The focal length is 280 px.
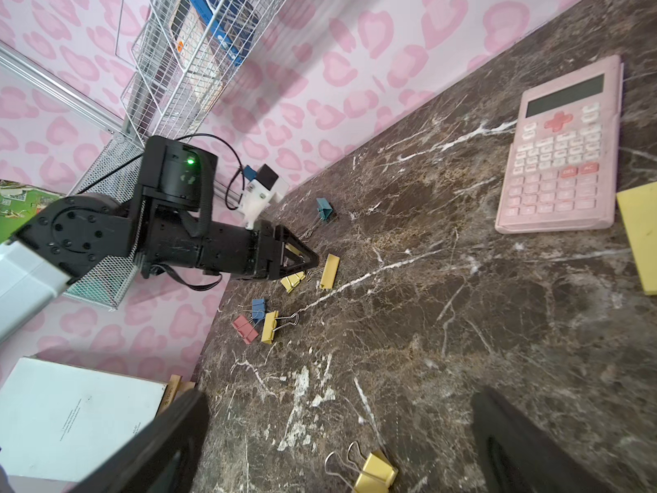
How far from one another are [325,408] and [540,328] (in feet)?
0.814

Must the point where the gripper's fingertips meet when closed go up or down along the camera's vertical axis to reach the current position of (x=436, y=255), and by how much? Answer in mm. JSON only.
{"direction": "up", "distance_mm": 41}

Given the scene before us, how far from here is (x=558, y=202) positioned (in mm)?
228

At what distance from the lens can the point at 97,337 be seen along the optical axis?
2.170 feet

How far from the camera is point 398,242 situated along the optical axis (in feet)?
1.215

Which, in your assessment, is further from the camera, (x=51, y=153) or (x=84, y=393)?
(x=51, y=153)

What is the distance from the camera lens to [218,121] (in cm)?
67.3

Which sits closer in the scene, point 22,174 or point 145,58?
point 145,58

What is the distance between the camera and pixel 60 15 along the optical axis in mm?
542

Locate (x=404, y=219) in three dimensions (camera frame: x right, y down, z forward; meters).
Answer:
(0.106, -0.035, 0.382)

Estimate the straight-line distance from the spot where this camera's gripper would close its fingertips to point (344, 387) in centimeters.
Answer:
26.3

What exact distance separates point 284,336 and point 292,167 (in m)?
0.428

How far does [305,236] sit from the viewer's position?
0.585m

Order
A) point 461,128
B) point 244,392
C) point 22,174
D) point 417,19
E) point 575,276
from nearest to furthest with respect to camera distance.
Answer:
1. point 575,276
2. point 461,128
3. point 417,19
4. point 244,392
5. point 22,174

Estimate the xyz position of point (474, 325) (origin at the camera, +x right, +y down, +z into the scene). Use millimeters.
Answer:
(136, 68, 252)

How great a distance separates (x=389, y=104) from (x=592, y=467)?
526 millimetres

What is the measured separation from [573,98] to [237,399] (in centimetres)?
61.4

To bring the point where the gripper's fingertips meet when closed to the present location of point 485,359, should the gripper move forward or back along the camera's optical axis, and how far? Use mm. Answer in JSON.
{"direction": "forward", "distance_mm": 139}

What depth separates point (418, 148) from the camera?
42.5cm

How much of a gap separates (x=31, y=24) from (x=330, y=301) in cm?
79.5

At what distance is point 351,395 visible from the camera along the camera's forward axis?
321mm

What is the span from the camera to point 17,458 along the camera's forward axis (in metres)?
0.510

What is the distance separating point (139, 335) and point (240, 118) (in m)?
0.565

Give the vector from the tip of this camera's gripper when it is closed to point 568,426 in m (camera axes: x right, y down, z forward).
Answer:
(0.158, 0.061, 0.085)

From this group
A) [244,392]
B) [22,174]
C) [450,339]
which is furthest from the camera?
[22,174]

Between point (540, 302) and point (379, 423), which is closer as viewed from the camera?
point (540, 302)

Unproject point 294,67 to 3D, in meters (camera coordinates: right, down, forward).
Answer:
(-0.063, -0.310, 0.514)
